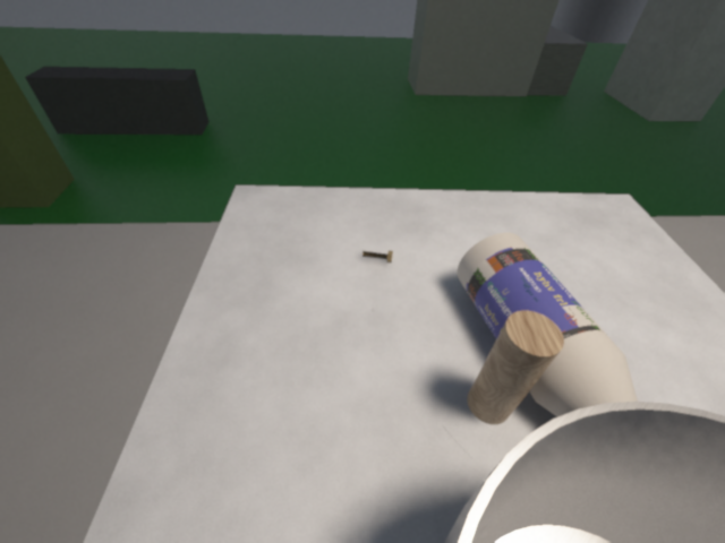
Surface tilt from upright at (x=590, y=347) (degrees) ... 83
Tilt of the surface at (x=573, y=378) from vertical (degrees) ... 41
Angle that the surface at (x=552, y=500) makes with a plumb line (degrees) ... 19
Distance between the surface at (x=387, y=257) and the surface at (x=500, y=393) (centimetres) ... 14
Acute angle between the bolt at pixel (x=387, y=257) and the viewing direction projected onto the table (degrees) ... 84
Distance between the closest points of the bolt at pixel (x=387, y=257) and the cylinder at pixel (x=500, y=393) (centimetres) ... 12
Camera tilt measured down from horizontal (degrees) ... 45
